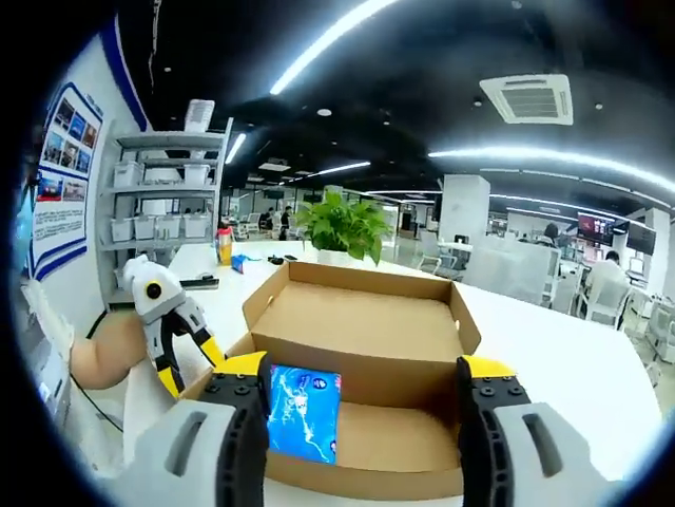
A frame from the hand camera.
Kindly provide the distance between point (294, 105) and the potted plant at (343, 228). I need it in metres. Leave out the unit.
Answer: 3.02
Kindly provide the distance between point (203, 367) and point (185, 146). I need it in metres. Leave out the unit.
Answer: 2.71
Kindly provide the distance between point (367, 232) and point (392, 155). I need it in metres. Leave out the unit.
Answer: 4.27
